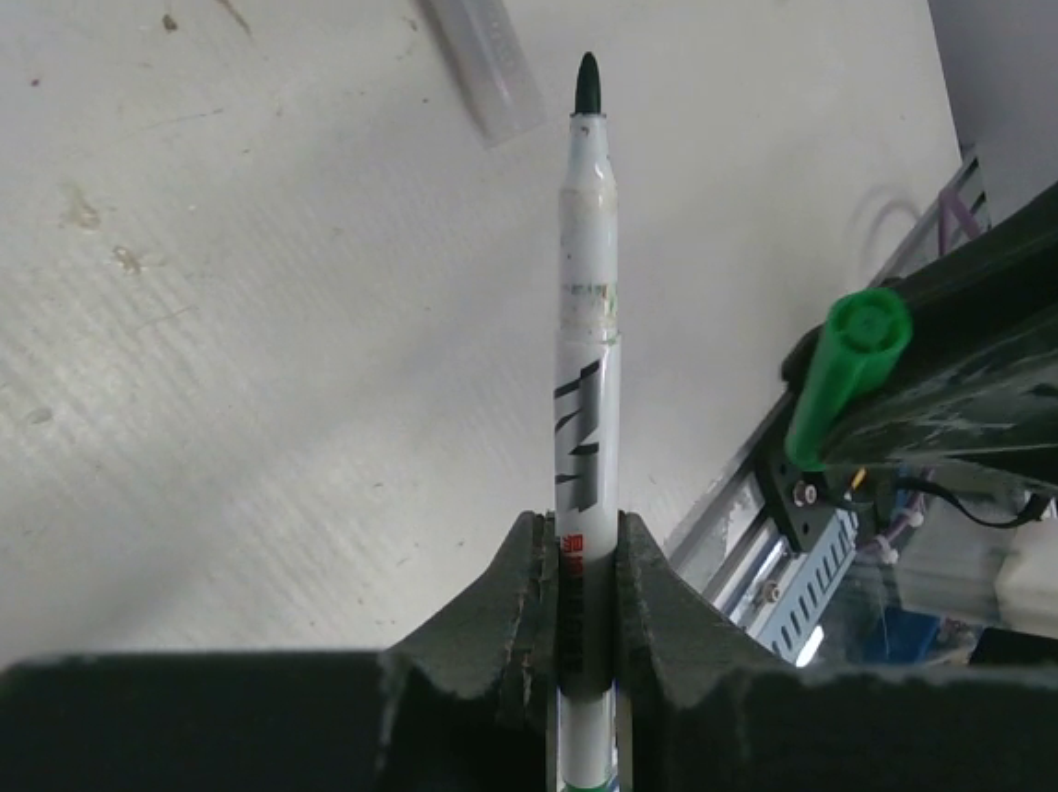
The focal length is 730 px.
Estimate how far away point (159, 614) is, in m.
0.177
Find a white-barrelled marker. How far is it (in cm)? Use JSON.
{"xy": [587, 209], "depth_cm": 9.5}
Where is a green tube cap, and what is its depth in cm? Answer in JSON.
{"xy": [867, 334], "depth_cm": 11.0}
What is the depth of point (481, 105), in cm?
23.7
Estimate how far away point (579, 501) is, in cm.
11.4
